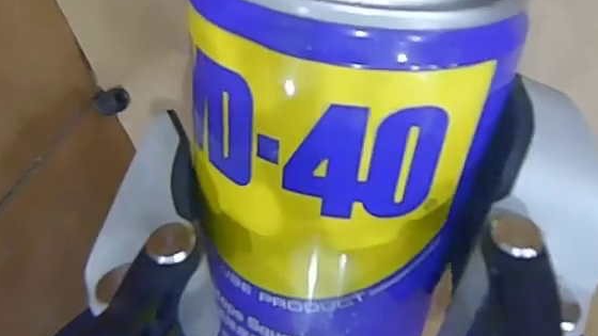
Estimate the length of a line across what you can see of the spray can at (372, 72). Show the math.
Real size ≈ 5.6 cm
Opposite edges: (192, 72), (515, 72)
Apparent size = 515 − 192 = 323 px
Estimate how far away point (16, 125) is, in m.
0.124
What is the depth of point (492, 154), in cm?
9.8
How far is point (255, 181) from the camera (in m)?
0.090
